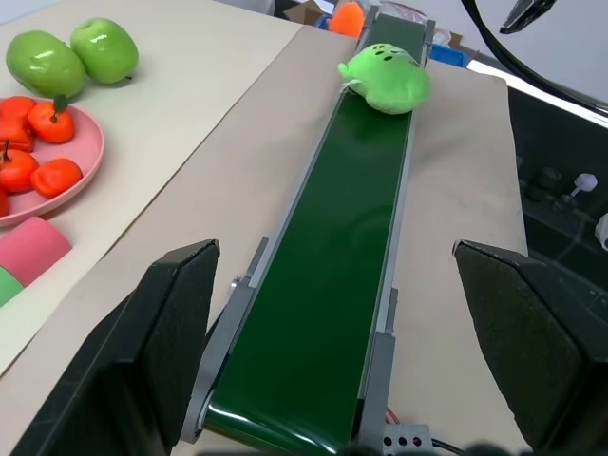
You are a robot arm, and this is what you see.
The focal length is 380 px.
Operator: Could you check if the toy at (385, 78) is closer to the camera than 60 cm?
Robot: yes
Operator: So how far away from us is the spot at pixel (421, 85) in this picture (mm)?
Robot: approximately 381 mm
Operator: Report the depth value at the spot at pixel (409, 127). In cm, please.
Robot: approximately 39 cm
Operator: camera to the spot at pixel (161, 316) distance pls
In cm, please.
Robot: approximately 6 cm
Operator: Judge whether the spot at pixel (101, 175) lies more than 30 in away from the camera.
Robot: no
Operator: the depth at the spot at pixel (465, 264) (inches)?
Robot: approximately 4 in
